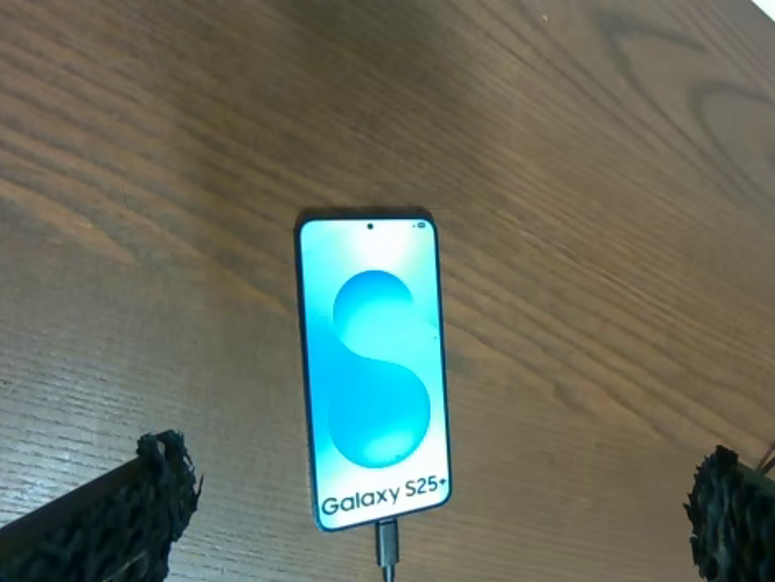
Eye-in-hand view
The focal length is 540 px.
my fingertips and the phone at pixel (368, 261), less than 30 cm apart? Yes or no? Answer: Yes.
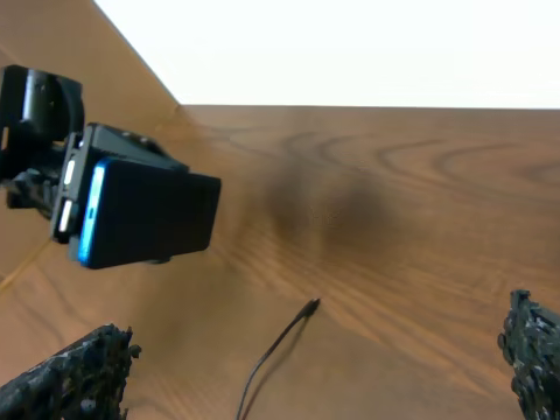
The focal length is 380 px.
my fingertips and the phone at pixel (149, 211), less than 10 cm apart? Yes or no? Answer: No.
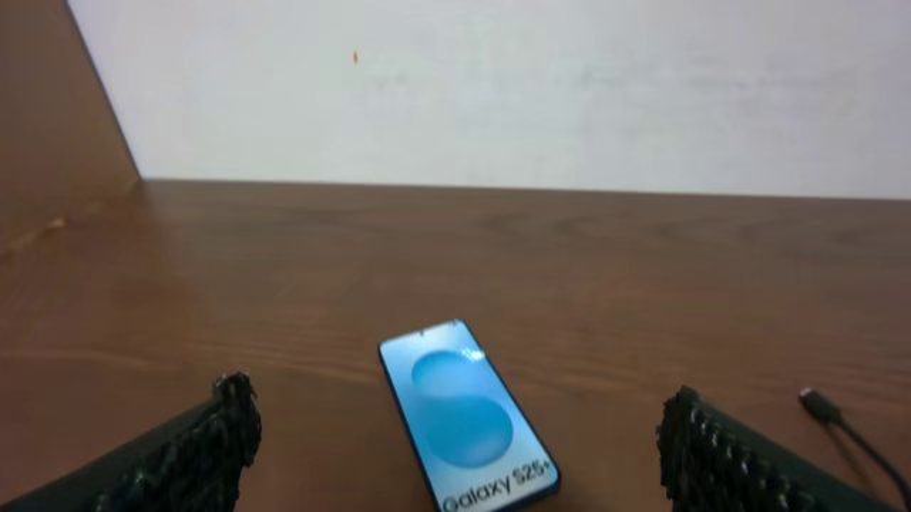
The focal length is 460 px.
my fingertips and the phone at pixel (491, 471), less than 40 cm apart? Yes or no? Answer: Yes.
